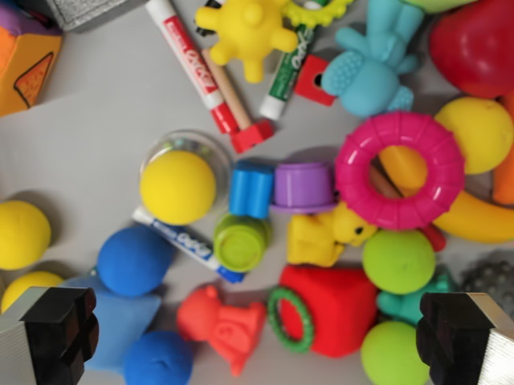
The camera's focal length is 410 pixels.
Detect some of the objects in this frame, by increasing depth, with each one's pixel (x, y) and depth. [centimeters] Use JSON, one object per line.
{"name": "pink ring", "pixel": [437, 145], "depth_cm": 29.7}
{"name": "blue plush toy", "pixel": [365, 78], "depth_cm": 30.5}
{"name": "yellow ball", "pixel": [483, 130], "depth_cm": 30.5}
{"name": "yellow ball", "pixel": [178, 188], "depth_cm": 32.1}
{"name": "red marker", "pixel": [162, 13], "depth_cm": 32.2}
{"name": "purple cup", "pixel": [305, 188], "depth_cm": 33.0}
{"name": "red toy hammer", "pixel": [250, 134], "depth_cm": 33.5}
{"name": "green ball", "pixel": [404, 262], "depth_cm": 33.8}
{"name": "green marker", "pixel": [274, 103], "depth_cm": 33.8}
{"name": "blue ball", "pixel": [135, 261], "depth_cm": 34.8}
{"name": "green ball", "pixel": [389, 356], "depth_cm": 35.0}
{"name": "blue ball", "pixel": [159, 358], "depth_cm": 35.4}
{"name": "yellow ball", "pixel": [25, 232], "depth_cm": 35.4}
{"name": "yellow ball", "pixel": [14, 290], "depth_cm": 37.1}
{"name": "blue plush toy", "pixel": [123, 321], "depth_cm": 37.8}
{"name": "green ring", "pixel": [304, 345], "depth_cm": 37.9}
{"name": "blue marker", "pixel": [179, 237], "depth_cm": 38.2}
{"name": "red rubber animal toy", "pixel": [234, 332], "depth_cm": 38.5}

